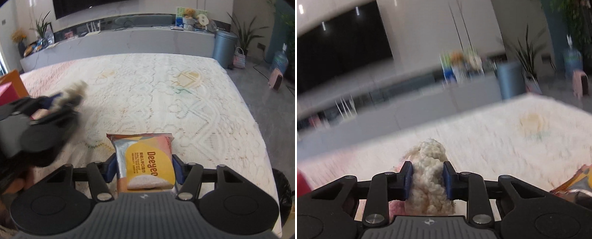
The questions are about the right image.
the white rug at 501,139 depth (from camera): 34 centimeters
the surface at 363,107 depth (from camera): 175 centimeters
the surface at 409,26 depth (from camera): 161 centimeters
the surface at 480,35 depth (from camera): 176 centimeters
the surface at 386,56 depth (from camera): 158 centimeters
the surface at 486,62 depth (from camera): 179 centimeters
